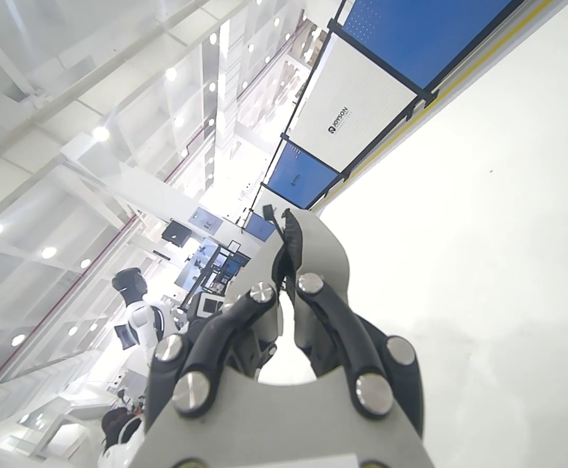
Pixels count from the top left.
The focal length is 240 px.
Operator: Work out how far the surface at (540,72) is from the surface at (405,329). In m, please.
Robot: 0.30
Operator: the depth at the surface at (32,422) (m)?
Robot: 4.16
Operator: Say the depth of the surface at (458,225). In m, please.
Robot: 0.22
Operator: How much greater is the camera distance to the surface at (84,333) than to the surface at (199,218) (m)?
Robot: 1.12
Operator: i need the depth for the surface at (540,72)
In m, please.
Robot: 0.22
Operator: Checking: how far is the surface at (137,109) from my camera right now (m)?
Robot: 3.66
Operator: Range to the surface at (405,329) (m)?
Robot: 0.22
